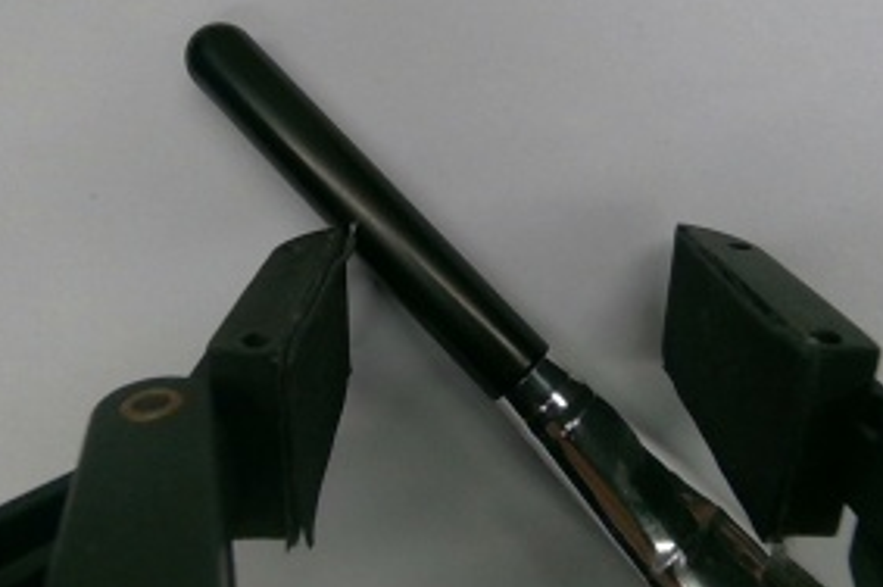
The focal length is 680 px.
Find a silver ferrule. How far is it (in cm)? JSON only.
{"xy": [703, 563], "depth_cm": 9.4}
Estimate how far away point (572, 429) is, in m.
0.097
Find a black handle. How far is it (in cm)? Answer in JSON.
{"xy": [460, 310], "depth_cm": 10.0}
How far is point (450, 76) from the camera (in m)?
0.111
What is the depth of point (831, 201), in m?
0.106
